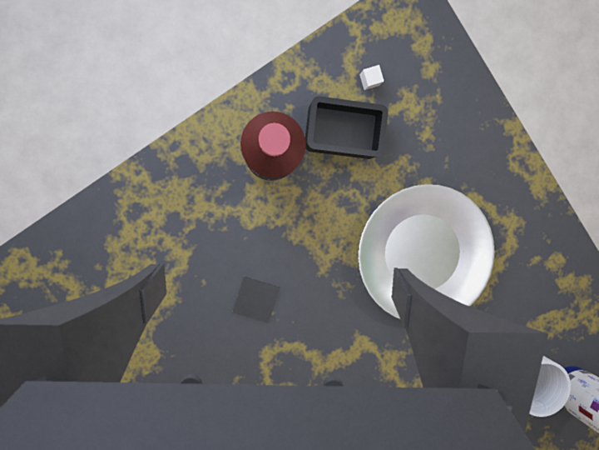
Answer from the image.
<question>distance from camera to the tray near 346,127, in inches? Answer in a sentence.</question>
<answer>I'd say 21.1 inches.</answer>
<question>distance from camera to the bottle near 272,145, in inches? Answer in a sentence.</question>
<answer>I'd say 15.5 inches.</answer>
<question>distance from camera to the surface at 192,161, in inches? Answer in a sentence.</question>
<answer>I'd say 20.7 inches.</answer>
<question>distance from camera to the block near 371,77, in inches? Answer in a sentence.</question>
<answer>I'd say 20.4 inches.</answer>
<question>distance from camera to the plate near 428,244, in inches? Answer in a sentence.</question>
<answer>I'd say 21.9 inches.</answer>
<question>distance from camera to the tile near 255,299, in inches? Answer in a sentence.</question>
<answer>I'd say 21.4 inches.</answer>
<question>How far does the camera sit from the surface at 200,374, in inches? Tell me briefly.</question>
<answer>Roughly 21.5 inches.</answer>
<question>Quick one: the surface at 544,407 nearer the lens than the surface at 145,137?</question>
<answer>Yes</answer>
